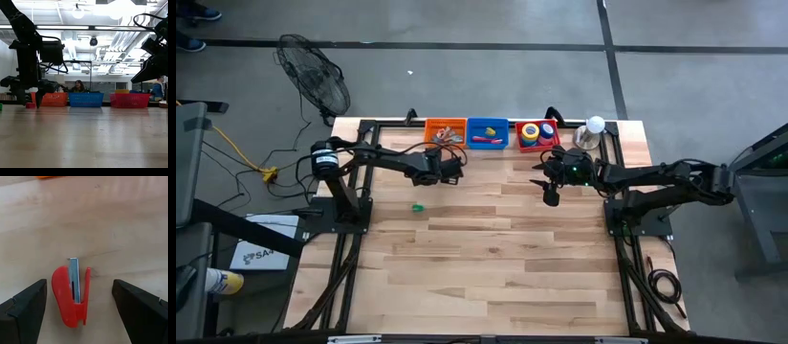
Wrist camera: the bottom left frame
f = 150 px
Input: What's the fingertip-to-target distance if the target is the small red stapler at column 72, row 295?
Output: 0.5 in
